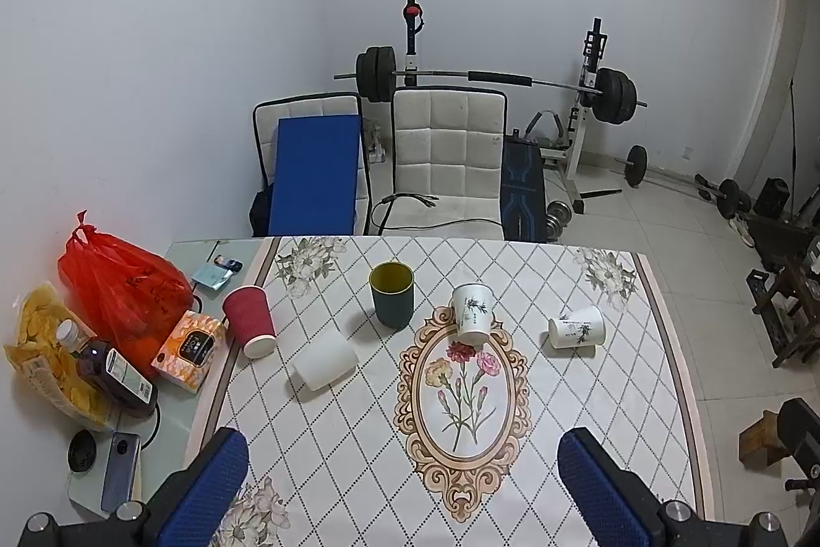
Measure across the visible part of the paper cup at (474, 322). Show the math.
Physical size ≈ 11.2 cm
Opposite edges: (471, 283), (477, 348)
Apparent size = √((477 − 471)² + (348 − 283)²) = 65 px
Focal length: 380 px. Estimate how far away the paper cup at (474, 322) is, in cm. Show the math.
Distance = focal length × physical size ÷ apparent size = 380 × 11.2 ÷ 65 = 65.5 cm
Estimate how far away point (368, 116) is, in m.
2.058
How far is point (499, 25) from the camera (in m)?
1.645
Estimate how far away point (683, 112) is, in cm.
182.4
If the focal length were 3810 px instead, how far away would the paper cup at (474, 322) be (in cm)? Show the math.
Distance = focal length × physical size ÷ apparent size = 3810 × 11.2 ÷ 65 = 656.5 cm
